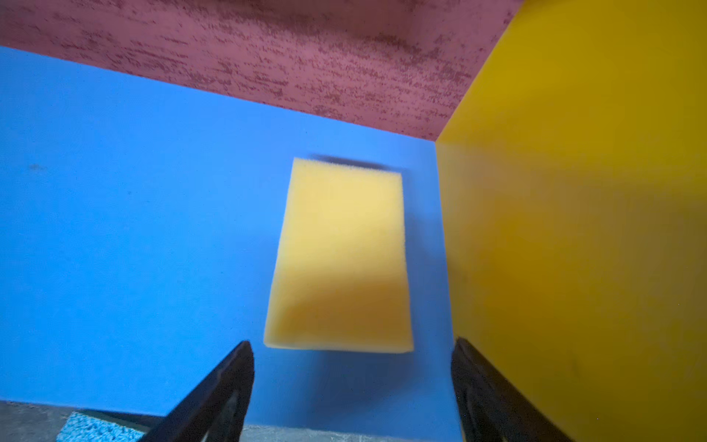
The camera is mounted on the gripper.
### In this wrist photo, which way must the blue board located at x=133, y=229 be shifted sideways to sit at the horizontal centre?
Right

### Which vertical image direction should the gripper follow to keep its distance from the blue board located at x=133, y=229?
Down

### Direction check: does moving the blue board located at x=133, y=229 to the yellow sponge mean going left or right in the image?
Right

